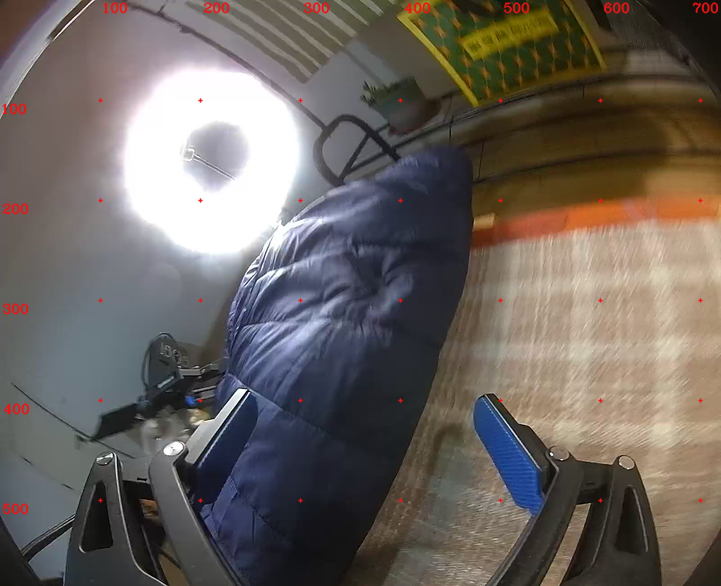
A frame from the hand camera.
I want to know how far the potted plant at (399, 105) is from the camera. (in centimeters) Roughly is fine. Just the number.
56
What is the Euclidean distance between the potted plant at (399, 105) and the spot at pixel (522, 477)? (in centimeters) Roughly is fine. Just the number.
76
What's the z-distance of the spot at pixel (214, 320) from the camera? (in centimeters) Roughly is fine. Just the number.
228
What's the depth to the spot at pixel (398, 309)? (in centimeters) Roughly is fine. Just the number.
15
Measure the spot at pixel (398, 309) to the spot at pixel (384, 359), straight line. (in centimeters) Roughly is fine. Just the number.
3
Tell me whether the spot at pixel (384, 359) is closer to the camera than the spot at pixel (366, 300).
yes
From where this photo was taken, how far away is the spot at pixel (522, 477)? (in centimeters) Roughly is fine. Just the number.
6
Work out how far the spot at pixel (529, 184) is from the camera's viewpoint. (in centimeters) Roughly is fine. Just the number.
54
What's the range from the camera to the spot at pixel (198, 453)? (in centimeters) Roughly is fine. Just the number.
7
